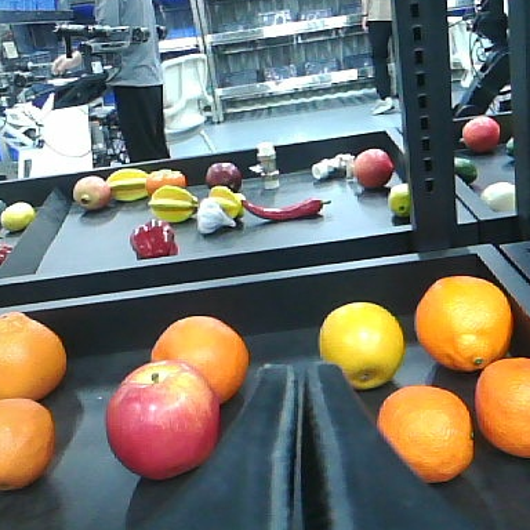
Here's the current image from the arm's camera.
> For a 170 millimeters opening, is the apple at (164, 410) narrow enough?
yes
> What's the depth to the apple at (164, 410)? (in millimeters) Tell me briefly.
Roughly 562 millimeters from the viewpoint.
